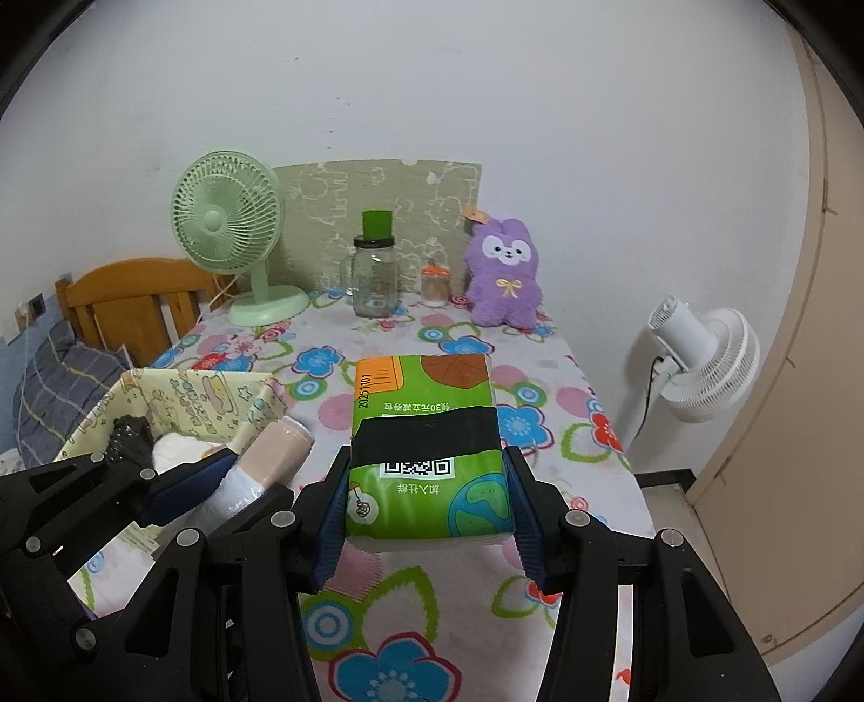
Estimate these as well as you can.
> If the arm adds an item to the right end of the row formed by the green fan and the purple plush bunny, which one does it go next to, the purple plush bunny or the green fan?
the purple plush bunny
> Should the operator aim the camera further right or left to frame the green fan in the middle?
left
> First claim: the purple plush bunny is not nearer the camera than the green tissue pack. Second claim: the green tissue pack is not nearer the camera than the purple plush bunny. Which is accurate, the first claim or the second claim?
the first claim
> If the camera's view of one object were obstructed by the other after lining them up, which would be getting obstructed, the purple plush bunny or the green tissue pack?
the purple plush bunny
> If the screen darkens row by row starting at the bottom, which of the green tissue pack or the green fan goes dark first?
the green tissue pack
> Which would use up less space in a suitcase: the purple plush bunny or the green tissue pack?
the green tissue pack
